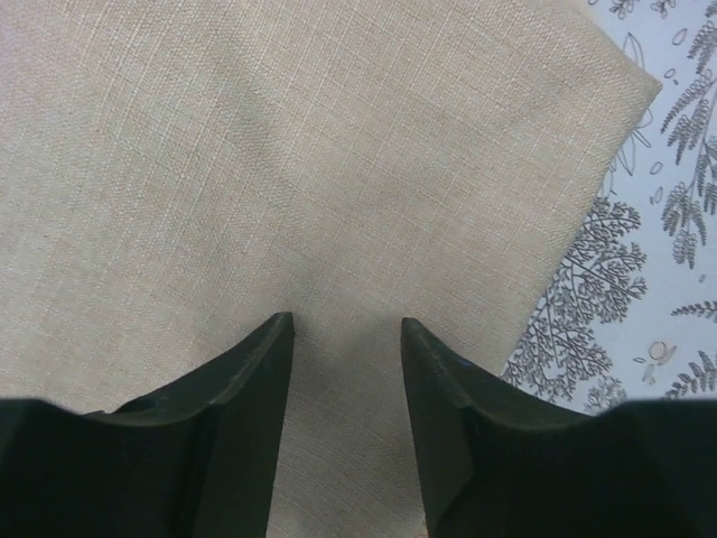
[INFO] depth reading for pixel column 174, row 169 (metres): 0.139
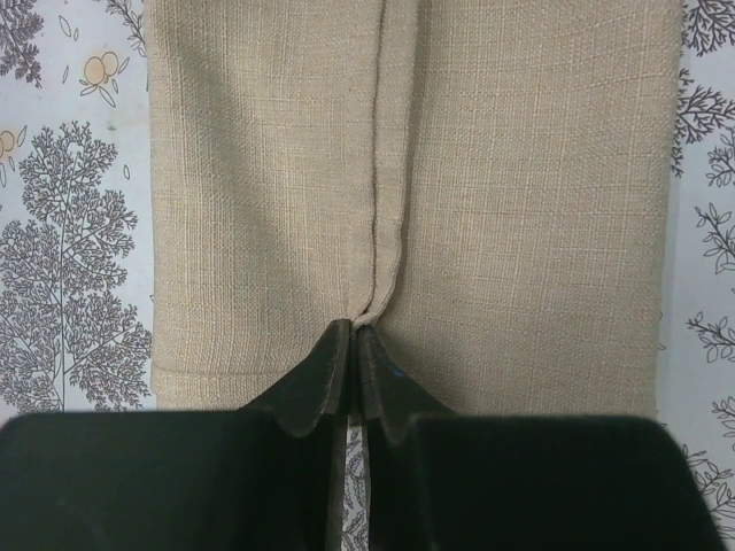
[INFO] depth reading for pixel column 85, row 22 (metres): 0.171
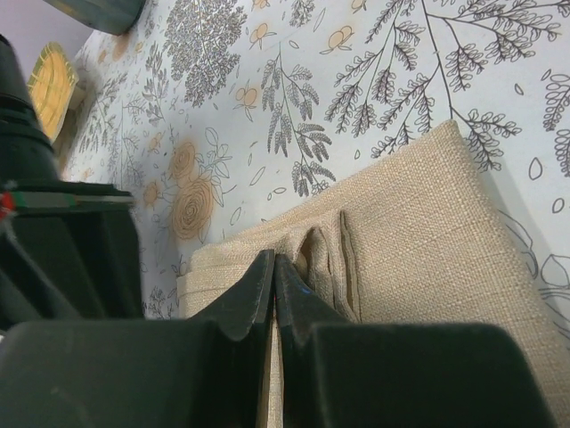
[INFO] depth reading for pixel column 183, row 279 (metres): 0.196
